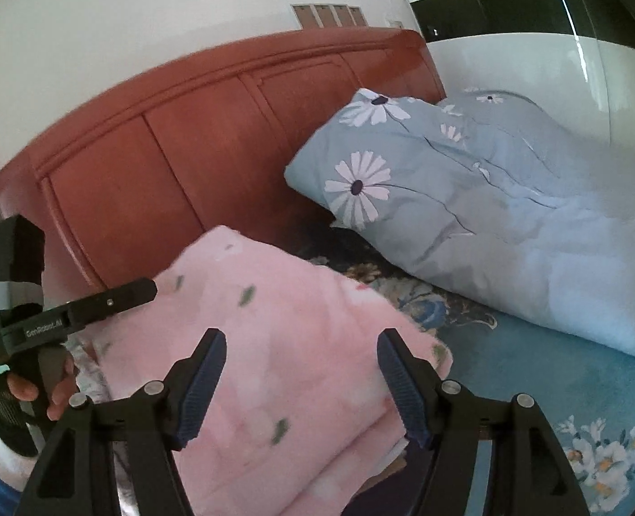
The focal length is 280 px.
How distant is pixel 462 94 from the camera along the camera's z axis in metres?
0.920

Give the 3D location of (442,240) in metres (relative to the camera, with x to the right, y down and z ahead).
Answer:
(0.232, -0.033, 0.478)

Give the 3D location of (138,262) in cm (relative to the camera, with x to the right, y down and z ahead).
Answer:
(-37.9, 0.8, 50.2)

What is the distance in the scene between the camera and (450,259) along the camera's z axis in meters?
0.456

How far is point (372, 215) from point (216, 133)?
0.389 metres

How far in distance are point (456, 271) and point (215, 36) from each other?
89.9cm

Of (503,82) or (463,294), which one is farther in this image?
(503,82)

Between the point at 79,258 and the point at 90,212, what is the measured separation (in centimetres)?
9.9

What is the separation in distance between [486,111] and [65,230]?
49.19 inches

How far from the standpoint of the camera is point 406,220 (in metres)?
0.498

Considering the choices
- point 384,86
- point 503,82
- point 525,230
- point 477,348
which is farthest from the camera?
point 503,82

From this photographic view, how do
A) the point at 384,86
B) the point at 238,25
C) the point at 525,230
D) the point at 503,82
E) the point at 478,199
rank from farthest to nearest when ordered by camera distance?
the point at 503,82 > the point at 384,86 > the point at 238,25 > the point at 478,199 > the point at 525,230

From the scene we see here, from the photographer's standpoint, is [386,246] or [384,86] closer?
[386,246]

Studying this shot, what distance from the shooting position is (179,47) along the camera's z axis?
55.8cm

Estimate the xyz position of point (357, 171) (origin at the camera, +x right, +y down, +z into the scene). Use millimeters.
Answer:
(81, -171, 531)

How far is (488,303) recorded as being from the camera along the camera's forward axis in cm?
39.9

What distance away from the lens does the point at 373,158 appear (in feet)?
1.765

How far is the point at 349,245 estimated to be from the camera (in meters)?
0.701

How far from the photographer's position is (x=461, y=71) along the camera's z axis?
3.647ft

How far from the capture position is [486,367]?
326mm

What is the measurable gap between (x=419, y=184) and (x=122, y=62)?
828 mm

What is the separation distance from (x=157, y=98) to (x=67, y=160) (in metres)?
0.243

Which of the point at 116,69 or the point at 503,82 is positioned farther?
the point at 503,82
